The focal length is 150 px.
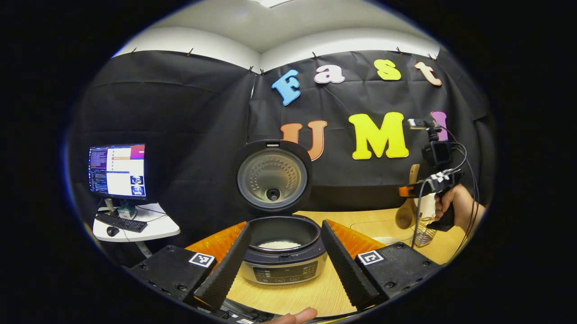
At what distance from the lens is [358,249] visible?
77 millimetres

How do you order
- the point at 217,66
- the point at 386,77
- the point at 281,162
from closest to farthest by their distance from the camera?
the point at 281,162 → the point at 386,77 → the point at 217,66

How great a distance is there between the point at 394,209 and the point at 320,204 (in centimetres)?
45.4

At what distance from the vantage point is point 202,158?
804 mm

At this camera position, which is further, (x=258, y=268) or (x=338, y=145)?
(x=338, y=145)

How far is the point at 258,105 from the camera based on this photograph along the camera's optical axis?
101.4cm

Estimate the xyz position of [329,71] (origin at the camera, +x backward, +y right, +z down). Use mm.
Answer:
(-755, 287, -709)

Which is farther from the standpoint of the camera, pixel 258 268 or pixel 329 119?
pixel 329 119

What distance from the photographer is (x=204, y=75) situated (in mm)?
700

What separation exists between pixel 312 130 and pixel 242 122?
53.7 centimetres

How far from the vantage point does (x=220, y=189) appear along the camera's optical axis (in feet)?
2.867

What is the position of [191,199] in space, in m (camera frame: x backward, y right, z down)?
(-0.733, -0.611, 0.265)

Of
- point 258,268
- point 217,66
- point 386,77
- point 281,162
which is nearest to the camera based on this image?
point 258,268

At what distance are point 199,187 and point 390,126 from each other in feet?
3.894

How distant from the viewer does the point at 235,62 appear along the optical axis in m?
0.877

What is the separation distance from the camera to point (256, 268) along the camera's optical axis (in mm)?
175

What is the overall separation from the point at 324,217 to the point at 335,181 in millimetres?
233

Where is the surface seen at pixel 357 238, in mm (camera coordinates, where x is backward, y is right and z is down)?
(-93, 58, 72)

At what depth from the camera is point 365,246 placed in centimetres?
7.9

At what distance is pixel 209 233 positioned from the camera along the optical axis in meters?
0.778

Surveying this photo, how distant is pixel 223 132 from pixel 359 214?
102.6 cm

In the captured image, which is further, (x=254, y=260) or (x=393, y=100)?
(x=393, y=100)

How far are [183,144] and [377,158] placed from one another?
112.0 cm
